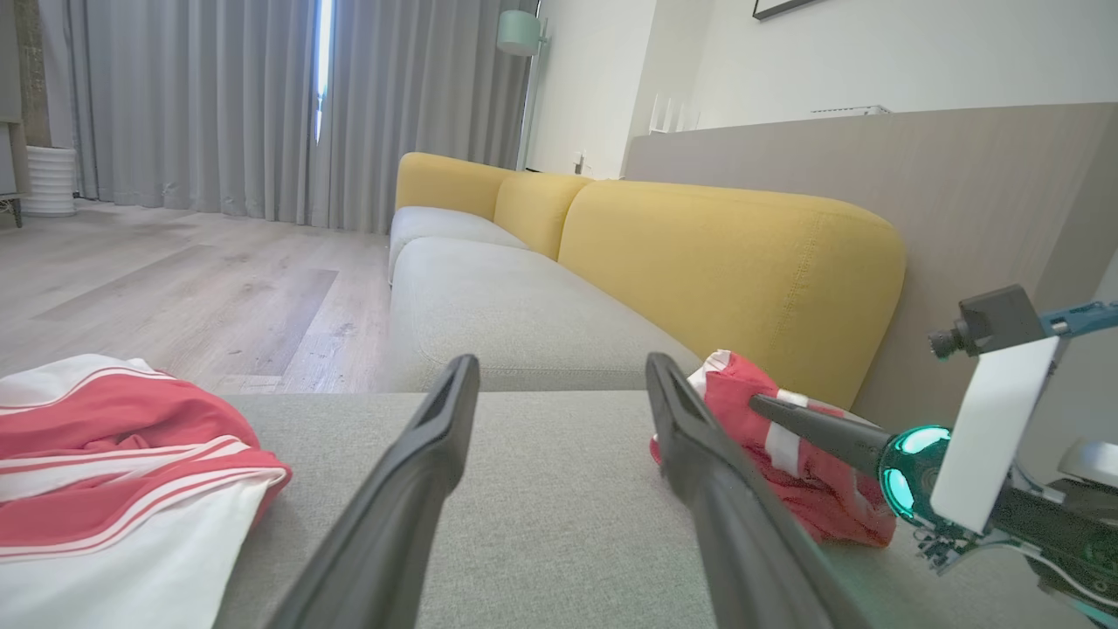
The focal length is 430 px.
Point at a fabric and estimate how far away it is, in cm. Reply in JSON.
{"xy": [491, 302], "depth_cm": 82.5}
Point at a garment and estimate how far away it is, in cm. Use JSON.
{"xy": [141, 479], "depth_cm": 20.9}
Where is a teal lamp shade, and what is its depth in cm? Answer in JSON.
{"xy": [518, 27], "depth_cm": 282.1}
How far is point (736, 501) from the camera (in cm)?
6.6
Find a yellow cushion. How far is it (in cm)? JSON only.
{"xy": [762, 272], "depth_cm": 78.1}
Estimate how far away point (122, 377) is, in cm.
27.8
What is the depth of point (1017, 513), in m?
0.164
